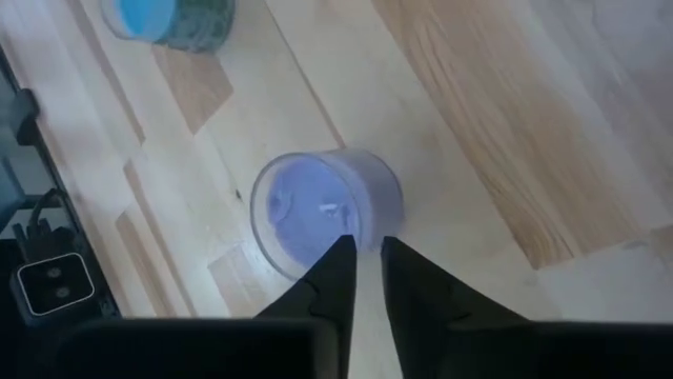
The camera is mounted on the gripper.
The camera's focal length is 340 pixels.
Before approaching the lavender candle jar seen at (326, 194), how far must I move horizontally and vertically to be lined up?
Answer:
14 mm left / 13 mm up
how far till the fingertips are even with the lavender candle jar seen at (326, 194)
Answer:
about 15 mm
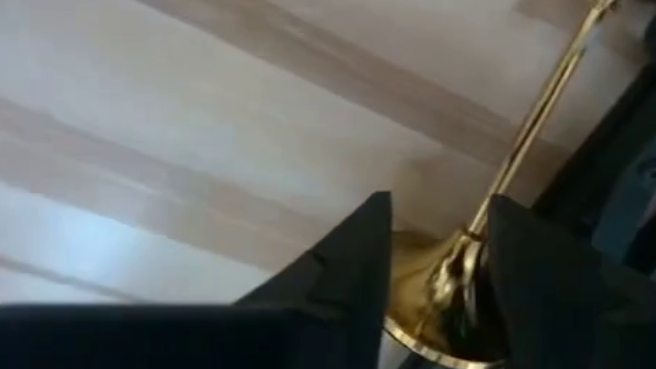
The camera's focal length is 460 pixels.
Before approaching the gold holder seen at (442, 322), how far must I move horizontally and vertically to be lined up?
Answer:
7 mm right / 71 mm down
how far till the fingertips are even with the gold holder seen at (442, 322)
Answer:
about 40 mm
